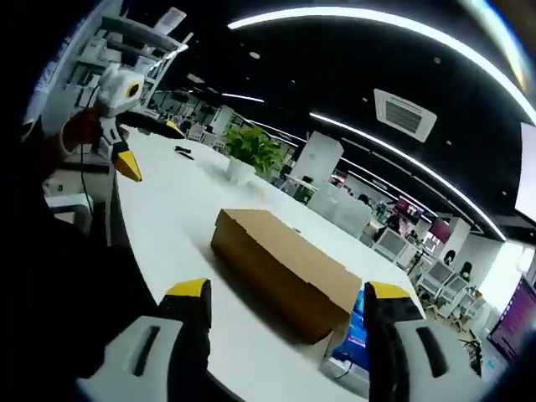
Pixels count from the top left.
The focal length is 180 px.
Input: If the green plant seen at column 249, row 146 were picked up and set down right beside the square vent seen at column 397, row 112, would it have moved mostly toward the camera or away from the camera?
Output: away from the camera
Input: A person facing the same way as the camera: which side of the green plant seen at column 249, row 146 is the square vent seen at column 397, row 112 on for them, right or left?
Output: right
Input: If a robot asked for the item further left, in the camera's view, chose wrongly, which did it take, the square vent seen at column 397, row 112 or the green plant seen at column 249, row 146?
Output: the square vent
Input: If the arm drove the camera straight at either of the green plant seen at column 249, row 146 or the square vent seen at column 397, row 112 at the same speed, which would leave less time to stop before impact?
Output: the green plant
